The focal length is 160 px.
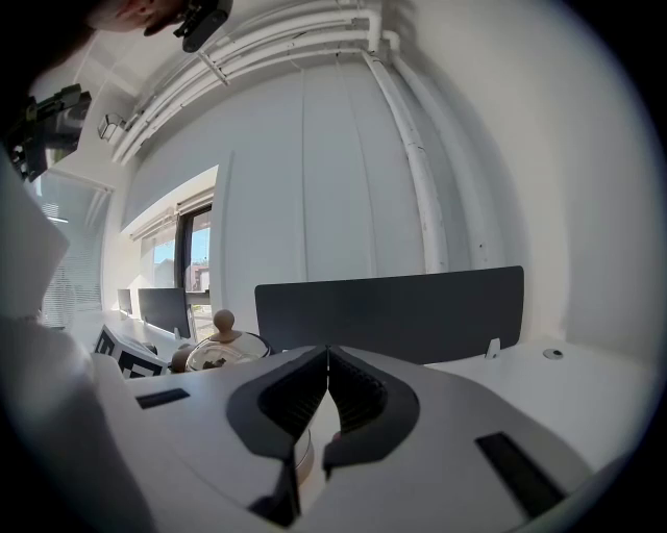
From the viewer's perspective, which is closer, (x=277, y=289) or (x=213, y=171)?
(x=277, y=289)

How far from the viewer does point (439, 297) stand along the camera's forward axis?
1.099 ft

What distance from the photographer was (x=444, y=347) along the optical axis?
0.328 metres

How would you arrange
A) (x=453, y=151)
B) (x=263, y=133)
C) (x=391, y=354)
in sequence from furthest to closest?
(x=263, y=133) → (x=453, y=151) → (x=391, y=354)

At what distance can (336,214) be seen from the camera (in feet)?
2.169

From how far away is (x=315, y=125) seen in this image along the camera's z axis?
0.693 metres

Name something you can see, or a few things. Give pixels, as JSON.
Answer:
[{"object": "kettle", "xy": [221, 349]}]

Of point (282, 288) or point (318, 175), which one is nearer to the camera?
point (282, 288)

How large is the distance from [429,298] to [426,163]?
569 mm

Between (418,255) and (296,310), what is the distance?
0.524m

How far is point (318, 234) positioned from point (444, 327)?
560 mm

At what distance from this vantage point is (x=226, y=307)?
0.710 meters

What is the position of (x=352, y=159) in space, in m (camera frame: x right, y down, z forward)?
(0.095, -0.517, 0.660)

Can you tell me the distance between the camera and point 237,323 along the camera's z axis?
70.3 cm

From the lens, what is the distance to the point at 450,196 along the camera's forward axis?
0.575m

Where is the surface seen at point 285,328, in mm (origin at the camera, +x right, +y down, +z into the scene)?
(-132, 167, 413)

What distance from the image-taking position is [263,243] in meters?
0.701

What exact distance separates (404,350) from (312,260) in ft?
1.571
